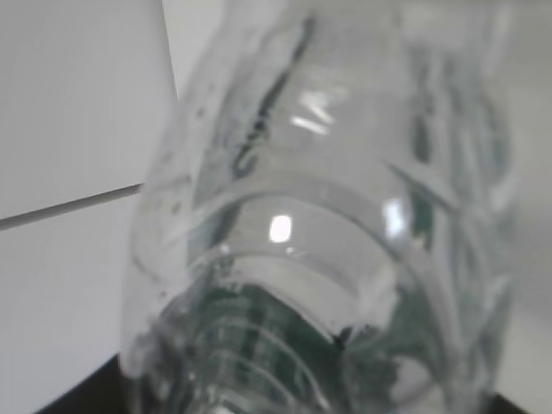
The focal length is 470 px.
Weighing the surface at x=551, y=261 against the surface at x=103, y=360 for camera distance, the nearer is the surface at x=551, y=261.
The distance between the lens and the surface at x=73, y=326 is 394 mm.
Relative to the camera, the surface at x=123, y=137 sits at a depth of 387 mm.
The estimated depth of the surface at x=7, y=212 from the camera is 343 mm.
